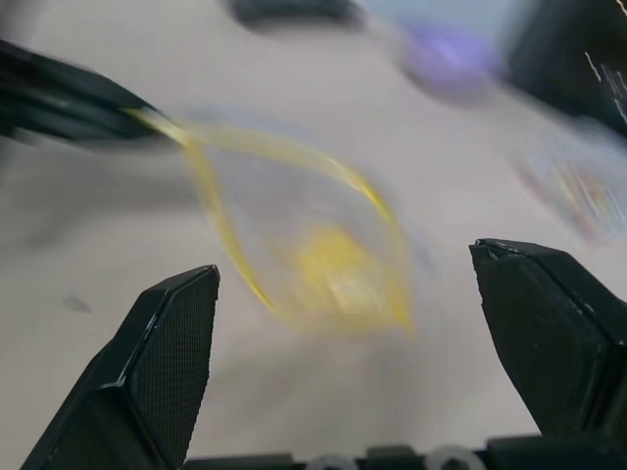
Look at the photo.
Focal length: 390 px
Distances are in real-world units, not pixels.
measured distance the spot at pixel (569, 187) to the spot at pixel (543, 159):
56 millimetres
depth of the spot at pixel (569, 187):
444 millimetres
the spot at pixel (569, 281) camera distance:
68 millimetres
